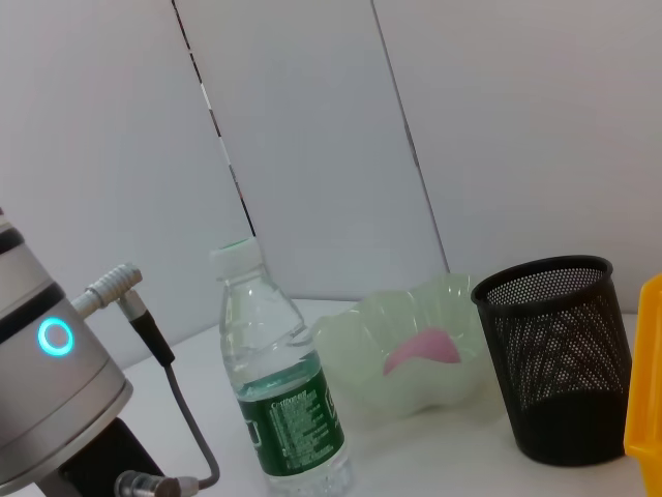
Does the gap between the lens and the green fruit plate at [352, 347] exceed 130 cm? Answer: no
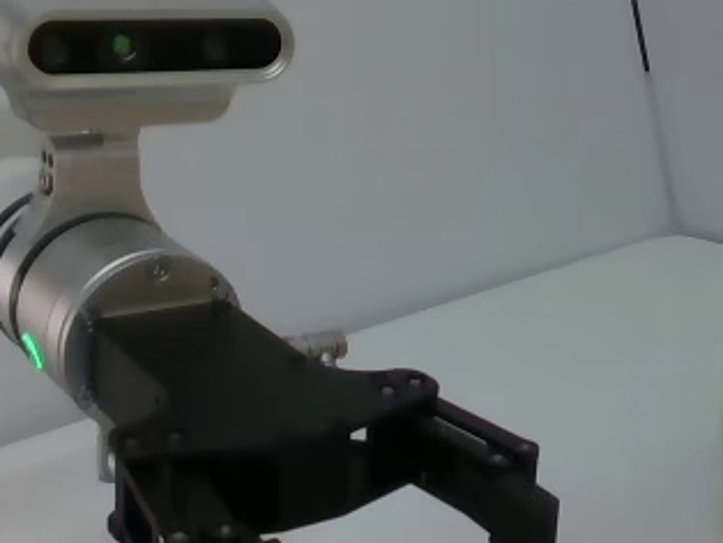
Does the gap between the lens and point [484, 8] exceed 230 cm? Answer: no
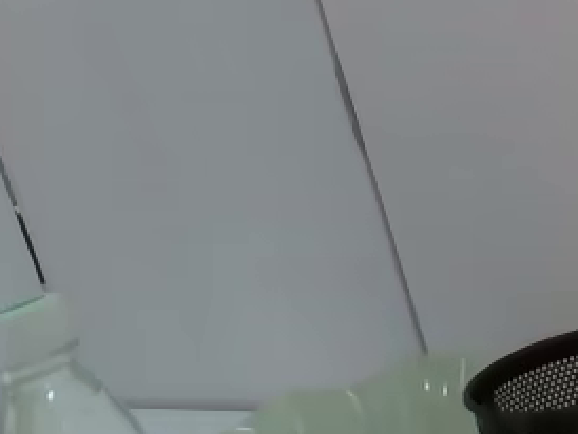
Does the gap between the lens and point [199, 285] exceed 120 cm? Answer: no
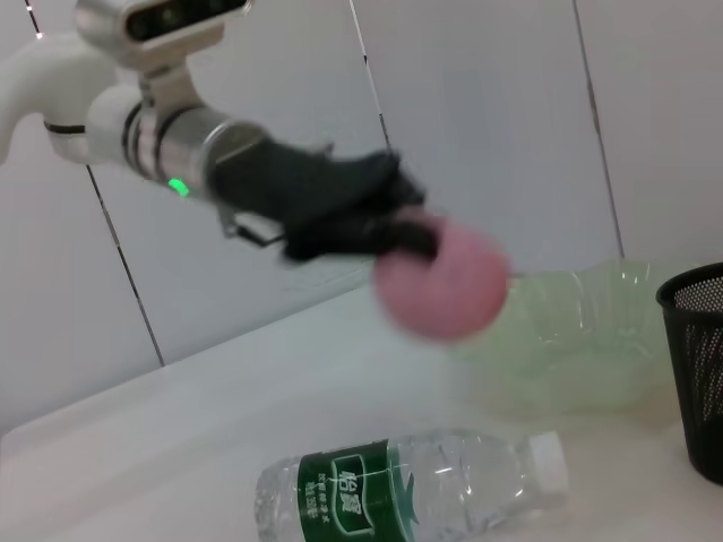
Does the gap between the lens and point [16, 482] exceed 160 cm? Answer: no
